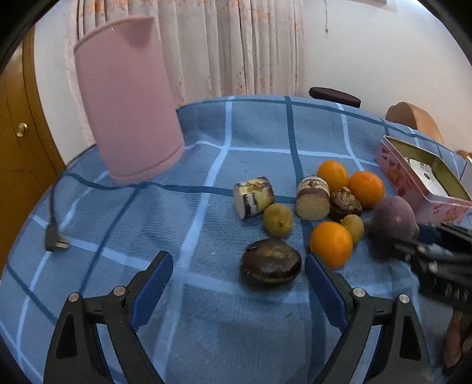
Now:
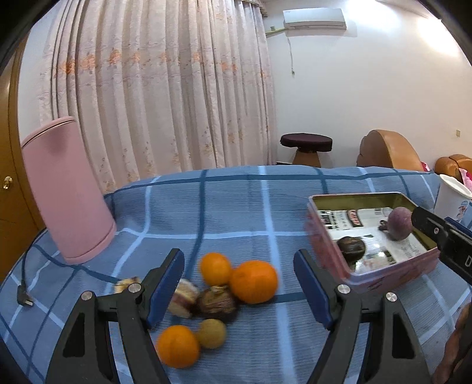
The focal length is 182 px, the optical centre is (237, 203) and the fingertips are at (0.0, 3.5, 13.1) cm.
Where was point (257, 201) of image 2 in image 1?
[339, 130]
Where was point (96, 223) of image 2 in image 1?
[170, 132]
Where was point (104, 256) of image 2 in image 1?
[183, 168]
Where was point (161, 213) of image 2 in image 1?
[246, 128]
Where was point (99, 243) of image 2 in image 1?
[170, 156]
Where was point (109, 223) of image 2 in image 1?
[181, 136]
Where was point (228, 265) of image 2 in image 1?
[346, 172]
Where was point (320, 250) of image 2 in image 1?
[397, 177]
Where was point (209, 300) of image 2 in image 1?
[343, 199]
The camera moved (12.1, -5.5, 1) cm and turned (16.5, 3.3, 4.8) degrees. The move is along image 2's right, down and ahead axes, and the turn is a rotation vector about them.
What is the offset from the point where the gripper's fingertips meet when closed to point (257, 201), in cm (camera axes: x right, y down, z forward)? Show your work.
In image 1: (339, 130)
Lens distortion: too large to triangulate
Depth by eye ≈ 28.9 cm
Right of the camera = (x − centre x) × depth / focal length = (257 − 237) × 28.9 / 182 = 3.2 cm
Down from the camera = (y − centre y) × depth / focal length = (201 − 203) × 28.9 / 182 = -0.3 cm
Offset = (right, down, depth) − fingertips = (3.2, -0.3, 28.9) − (0.0, 3.5, 13.1) = (3.2, -3.8, 15.8) cm
Would the fingertips close on that exact spot? no
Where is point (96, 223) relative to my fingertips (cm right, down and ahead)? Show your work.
In image 1: (170, 132)
Lens distortion: too large to triangulate
Depth by eye ≈ 23.2 cm
Right of the camera ≈ -23.3 cm
Down from the camera ≈ 3.2 cm
Offset = (right, down, depth) − fingertips = (-23.3, 3.2, 23.2) − (0.0, 3.5, 13.1) = (-23.3, -0.3, 10.1) cm
Would the fingertips close on that exact spot? no
